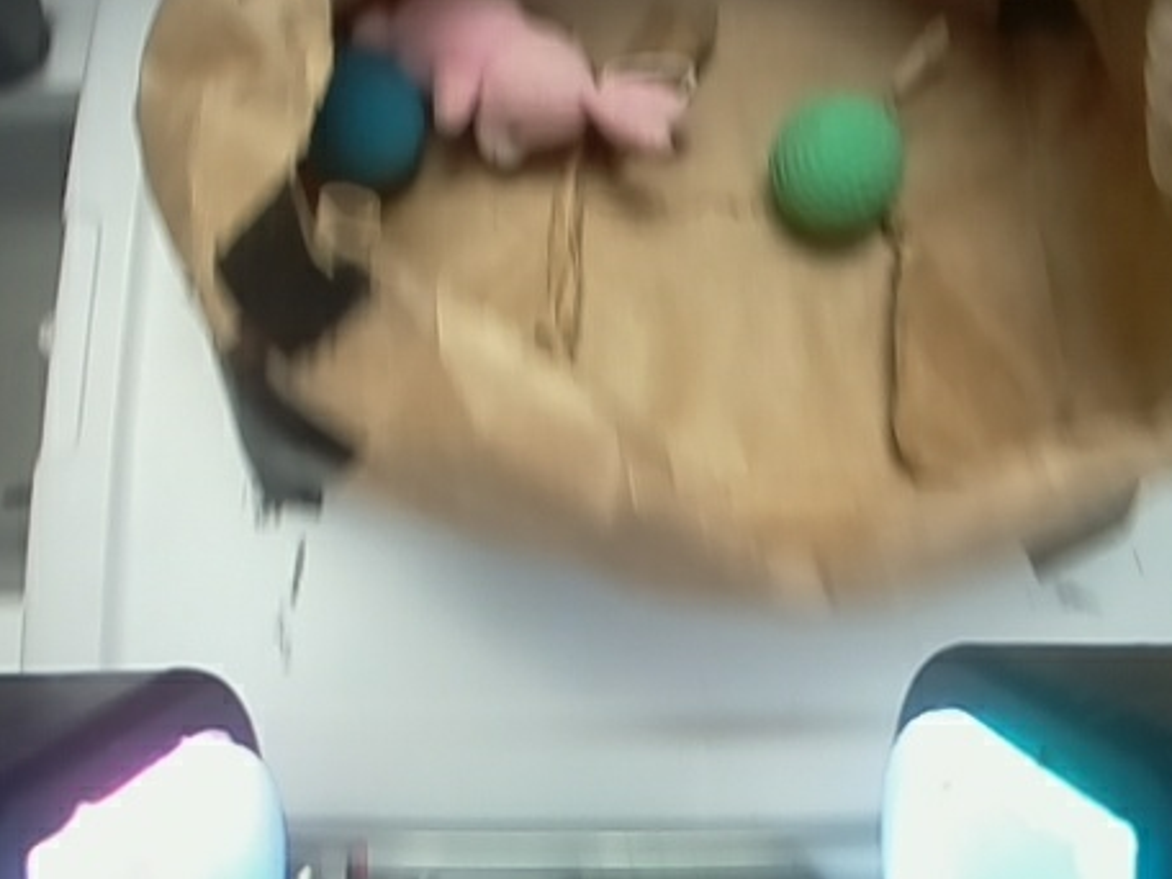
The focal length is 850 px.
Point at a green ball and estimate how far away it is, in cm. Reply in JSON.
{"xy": [836, 152], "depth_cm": 24.5}
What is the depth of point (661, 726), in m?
0.25
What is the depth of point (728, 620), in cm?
25.6
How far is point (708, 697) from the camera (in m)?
0.25
